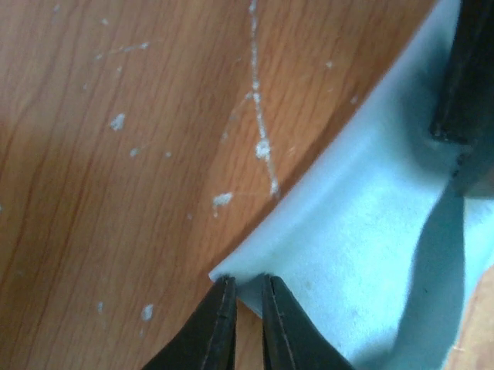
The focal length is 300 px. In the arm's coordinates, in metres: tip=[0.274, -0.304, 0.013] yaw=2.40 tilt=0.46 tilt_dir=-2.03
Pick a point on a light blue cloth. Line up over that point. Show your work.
Light blue cloth: at (381, 253)
Where the gripper would land: (249, 295)
Offset right in the image ~ 0.041 m
Offset up in the image ~ 0.014 m
Image right, in the arm's axes = (cos(yaw), sin(yaw)) = (cos(2.40), sin(2.40)) = (-0.737, 0.675)
Image up, in the arm's axes = (-sin(yaw), cos(yaw)) = (-0.675, -0.737)
Move = offset right * image right + offset up * image up = 0.041 * (-0.737, 0.675) + 0.014 * (-0.675, -0.737) = (-0.040, 0.017) m
New position = tip + move = (0.274, -0.304) + (-0.040, 0.017) = (0.234, -0.287) m
Length of the move = sqrt((-0.040)**2 + 0.017**2) = 0.043 m
Lined up already (within 0.02 m)? 0.043 >= 0.02, so no
